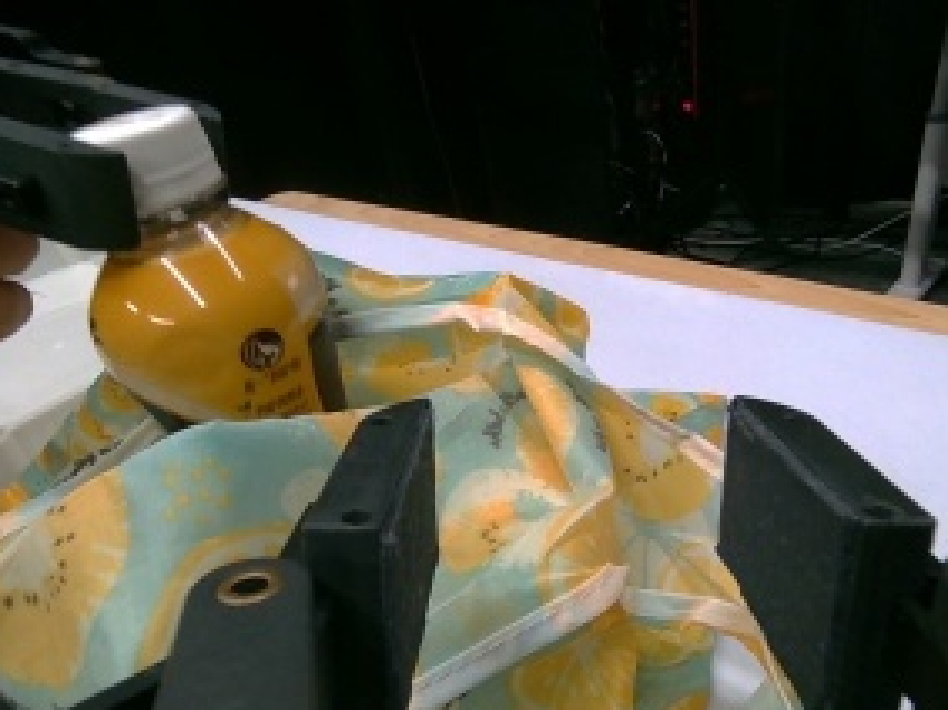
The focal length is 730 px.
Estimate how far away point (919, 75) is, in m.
1.712
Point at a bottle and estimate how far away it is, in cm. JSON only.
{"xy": [209, 336], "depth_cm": 17.5}
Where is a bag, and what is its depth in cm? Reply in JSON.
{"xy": [601, 694], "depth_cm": 19.0}
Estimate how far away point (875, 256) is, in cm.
178.7
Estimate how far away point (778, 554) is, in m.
0.081
